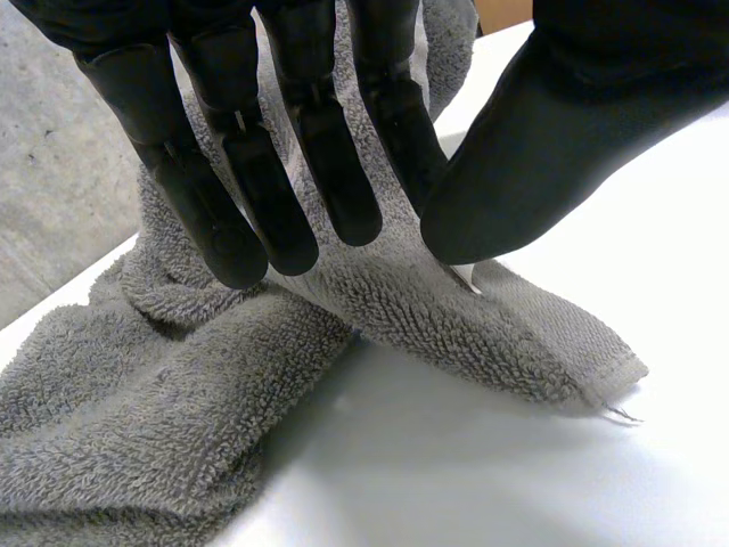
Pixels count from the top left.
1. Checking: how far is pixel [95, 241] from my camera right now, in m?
Roughly 0.629m.
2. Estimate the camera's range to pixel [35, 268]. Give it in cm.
It's 58.5cm away.
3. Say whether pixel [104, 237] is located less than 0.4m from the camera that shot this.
no
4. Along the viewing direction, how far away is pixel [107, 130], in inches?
Pixel [107, 130] sits about 24.8in away.
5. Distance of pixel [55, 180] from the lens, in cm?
It's 59.1cm away.
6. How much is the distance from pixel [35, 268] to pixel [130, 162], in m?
Approximately 0.194m.
